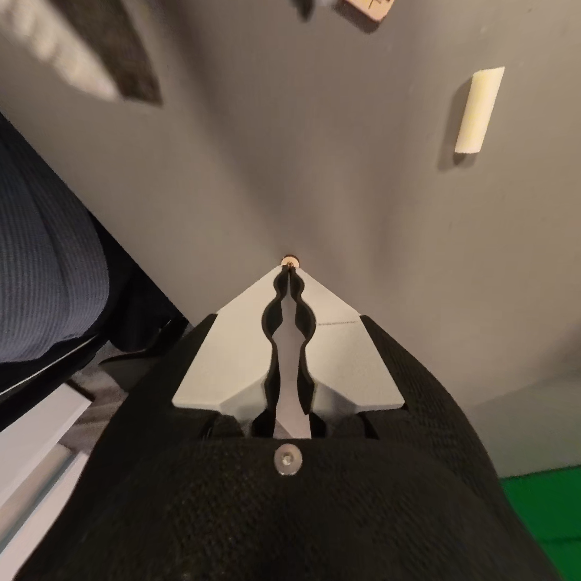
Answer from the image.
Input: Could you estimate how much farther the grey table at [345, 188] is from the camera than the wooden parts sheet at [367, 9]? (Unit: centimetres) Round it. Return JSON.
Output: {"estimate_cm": 4}
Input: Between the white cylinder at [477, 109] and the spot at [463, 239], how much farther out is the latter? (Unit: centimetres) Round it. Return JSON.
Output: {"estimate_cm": 4}
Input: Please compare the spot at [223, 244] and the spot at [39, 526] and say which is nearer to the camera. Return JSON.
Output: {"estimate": "spot at [223, 244]"}
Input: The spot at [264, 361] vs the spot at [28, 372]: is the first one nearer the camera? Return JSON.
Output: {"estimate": true}
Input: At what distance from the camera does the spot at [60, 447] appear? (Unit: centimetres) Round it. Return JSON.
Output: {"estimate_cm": 250}
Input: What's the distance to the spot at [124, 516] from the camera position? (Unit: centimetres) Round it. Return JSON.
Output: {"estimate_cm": 4}
